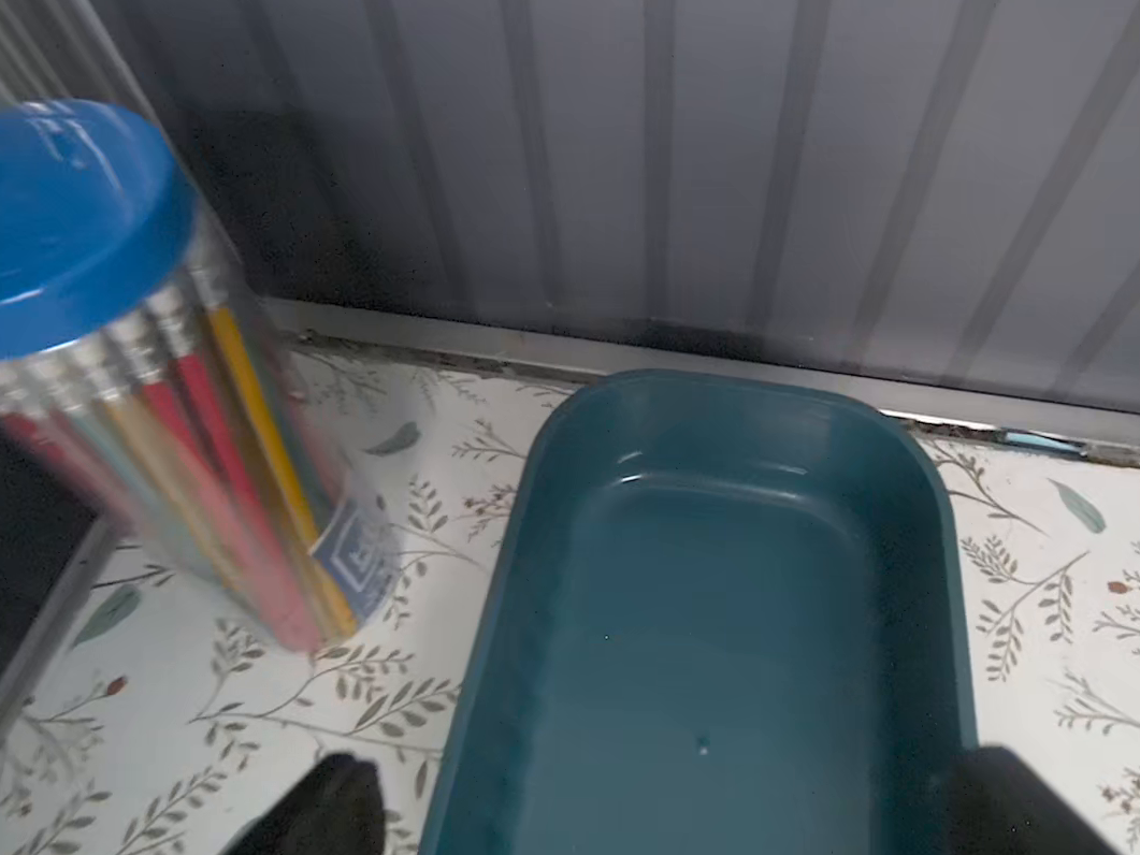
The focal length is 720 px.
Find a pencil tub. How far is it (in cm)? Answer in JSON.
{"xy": [24, 249], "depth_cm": 15.1}
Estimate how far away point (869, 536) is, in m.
0.33
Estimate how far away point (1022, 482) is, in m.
0.35
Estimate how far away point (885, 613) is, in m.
0.31
